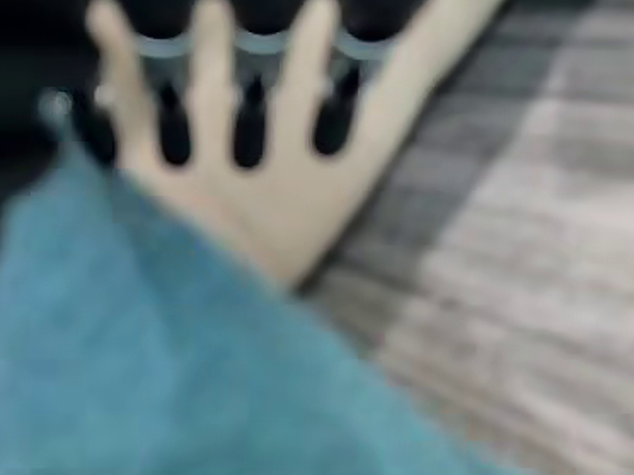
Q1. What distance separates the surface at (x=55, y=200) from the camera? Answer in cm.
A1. 10.9

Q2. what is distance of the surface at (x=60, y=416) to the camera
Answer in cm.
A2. 8.6

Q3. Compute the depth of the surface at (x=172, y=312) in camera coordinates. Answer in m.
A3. 0.106

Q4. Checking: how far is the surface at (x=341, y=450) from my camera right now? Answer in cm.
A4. 10.1

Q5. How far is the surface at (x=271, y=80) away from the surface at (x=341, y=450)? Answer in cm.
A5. 8.1

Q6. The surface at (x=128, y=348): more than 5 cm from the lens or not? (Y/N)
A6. Y.

